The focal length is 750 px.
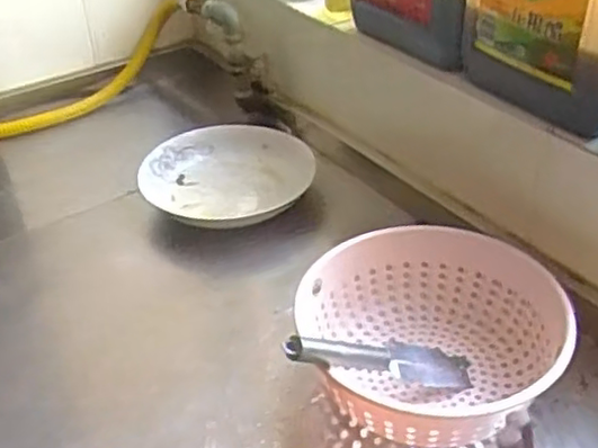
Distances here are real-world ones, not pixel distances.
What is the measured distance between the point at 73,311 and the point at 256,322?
17.3 cm

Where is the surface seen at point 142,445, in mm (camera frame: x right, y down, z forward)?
(-119, 168, 572)

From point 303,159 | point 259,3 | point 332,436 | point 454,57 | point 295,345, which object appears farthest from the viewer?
point 259,3

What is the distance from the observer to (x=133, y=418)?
0.595m

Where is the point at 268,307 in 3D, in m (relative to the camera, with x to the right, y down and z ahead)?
(-0.028, 0.078, 0.699)

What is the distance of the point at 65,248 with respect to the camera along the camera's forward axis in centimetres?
78.8

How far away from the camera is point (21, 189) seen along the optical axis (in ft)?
2.888

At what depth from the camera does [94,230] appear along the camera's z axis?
0.814m

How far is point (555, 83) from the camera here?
2.011 feet

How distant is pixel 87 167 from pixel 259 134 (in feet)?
0.701

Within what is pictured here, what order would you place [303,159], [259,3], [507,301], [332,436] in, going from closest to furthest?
[332,436]
[507,301]
[303,159]
[259,3]

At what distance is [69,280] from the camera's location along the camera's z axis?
742 mm

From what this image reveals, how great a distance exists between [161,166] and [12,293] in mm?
223

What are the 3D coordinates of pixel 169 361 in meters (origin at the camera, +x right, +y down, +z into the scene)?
(-0.111, 0.118, 0.644)

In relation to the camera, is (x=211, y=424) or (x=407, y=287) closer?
(x=211, y=424)

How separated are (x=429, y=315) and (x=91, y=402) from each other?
30.1 centimetres

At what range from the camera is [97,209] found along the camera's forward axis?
0.846 m

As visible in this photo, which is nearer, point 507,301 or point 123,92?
point 507,301

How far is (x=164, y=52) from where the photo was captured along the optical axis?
110.0 centimetres

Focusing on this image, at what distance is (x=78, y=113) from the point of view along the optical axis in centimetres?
104.1

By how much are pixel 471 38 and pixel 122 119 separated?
51.0 centimetres

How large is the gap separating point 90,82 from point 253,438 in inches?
25.95

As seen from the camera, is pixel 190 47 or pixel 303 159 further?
pixel 190 47
